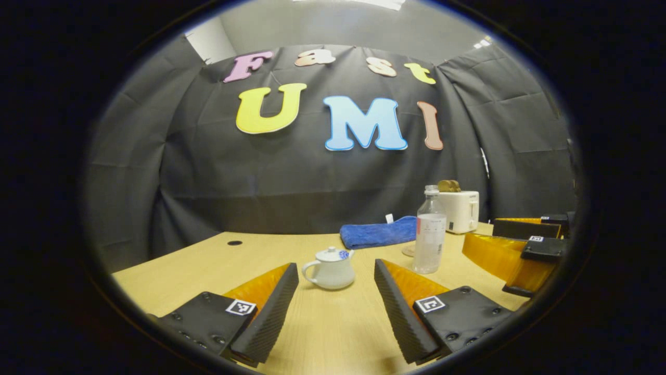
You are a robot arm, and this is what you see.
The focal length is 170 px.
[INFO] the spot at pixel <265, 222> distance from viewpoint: 0.660 metres
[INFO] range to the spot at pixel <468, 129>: 0.709 metres
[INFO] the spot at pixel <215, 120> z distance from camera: 0.609 metres
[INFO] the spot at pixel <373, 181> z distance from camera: 0.685 metres
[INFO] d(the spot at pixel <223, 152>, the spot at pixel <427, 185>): 0.961 metres
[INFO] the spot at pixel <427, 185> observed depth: 0.703 metres
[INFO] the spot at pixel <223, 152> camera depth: 0.615 metres
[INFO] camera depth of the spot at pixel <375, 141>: 0.683 metres
